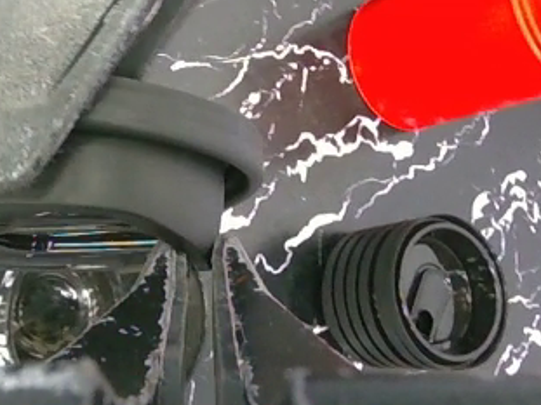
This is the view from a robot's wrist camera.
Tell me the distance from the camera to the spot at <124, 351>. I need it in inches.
about 3.3 inches
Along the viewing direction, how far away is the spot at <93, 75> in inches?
about 3.9 inches
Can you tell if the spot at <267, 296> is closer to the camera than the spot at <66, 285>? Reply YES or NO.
YES
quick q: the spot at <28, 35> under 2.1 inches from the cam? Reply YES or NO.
NO
